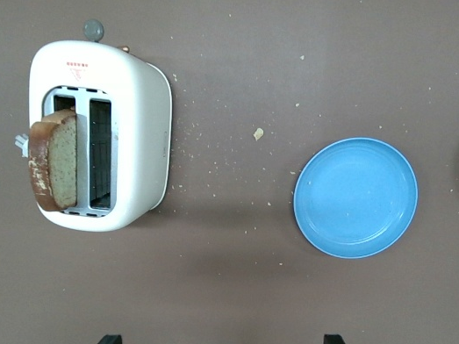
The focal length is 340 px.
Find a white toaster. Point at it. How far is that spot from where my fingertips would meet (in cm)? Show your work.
Where the fingertips would meet: at (224, 342), depth ≈ 16.4 cm
White toaster: at (118, 95), depth ≈ 38.2 cm
Ahead = object depth − fingertip depth = 38.2 − 16.4 = 21.8 cm
Right of the fingertips ≈ -13.3 cm
Down from the fingertips ≈ -19.6 cm
Straight-line distance = √(ahead² + right² + down²) = √(21.8² + (-13.3)² + (-19.6)²) = 32.2 cm
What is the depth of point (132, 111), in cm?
38.9
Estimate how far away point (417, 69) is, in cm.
51.6
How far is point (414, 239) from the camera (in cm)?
58.3
